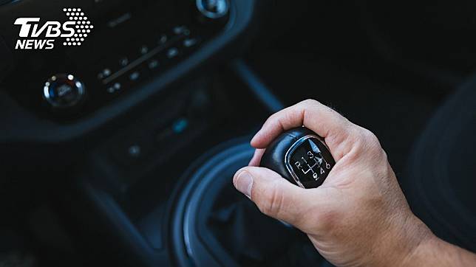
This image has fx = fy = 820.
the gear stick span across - 48 millimetres
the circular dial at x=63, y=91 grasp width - 40 millimetres
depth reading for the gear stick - 706 millimetres
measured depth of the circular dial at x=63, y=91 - 787 millimetres
